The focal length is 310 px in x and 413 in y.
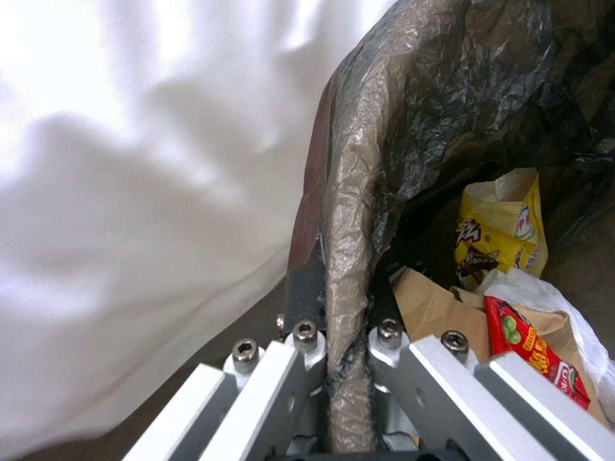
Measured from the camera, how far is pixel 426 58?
10.5 centimetres

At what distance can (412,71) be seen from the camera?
103mm

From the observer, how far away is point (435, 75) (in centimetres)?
11.2

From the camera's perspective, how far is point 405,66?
101 mm

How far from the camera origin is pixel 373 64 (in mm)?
104

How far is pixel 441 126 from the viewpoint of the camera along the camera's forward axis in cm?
13.0
